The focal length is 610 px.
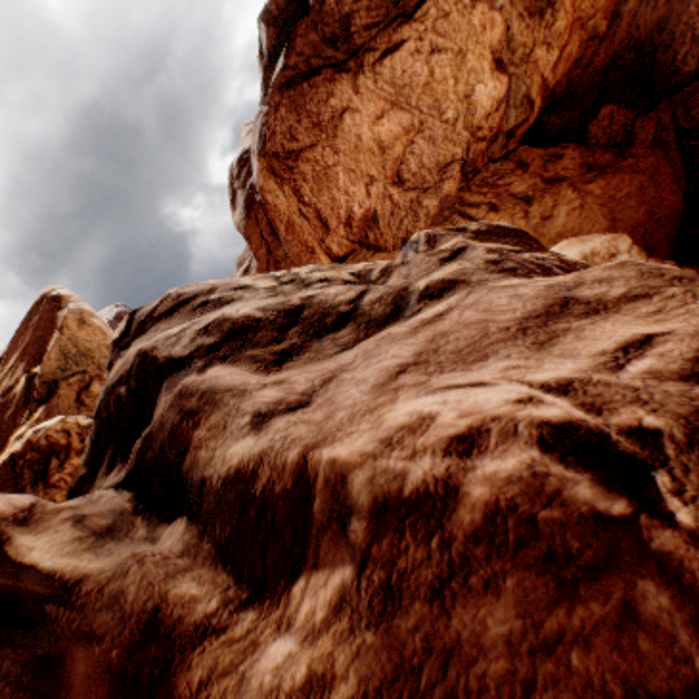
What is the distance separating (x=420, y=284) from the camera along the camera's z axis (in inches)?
444

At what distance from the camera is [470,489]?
197 inches

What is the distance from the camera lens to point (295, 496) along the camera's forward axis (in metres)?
6.12

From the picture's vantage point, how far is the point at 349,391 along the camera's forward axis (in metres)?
7.25

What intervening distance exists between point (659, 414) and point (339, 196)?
2627 centimetres

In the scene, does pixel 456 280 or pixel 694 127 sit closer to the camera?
pixel 456 280

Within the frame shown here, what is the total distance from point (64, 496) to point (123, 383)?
428 inches

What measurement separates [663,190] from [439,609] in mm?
36642

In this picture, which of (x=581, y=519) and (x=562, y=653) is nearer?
(x=562, y=653)

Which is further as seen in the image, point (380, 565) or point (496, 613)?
point (380, 565)

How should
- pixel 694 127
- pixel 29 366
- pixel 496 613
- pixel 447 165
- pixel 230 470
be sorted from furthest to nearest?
pixel 694 127, pixel 447 165, pixel 29 366, pixel 230 470, pixel 496 613

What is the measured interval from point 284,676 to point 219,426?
329 cm

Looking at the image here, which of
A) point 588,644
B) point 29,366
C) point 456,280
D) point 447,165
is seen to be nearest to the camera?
point 588,644

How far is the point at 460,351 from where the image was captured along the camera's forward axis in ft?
23.9

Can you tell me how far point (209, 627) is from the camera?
20.1 ft

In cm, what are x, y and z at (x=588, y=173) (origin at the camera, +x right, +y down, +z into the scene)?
(1253, -966, 3497)

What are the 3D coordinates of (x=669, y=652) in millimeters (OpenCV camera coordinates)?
(1731, 1666, 3980)

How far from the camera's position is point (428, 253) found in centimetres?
1296

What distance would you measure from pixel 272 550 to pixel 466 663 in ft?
7.61

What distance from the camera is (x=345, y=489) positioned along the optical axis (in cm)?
574

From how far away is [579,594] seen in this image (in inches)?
169

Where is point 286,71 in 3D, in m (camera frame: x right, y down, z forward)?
(-3.37, -14.56, 30.75)

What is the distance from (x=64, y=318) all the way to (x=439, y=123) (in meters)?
19.2
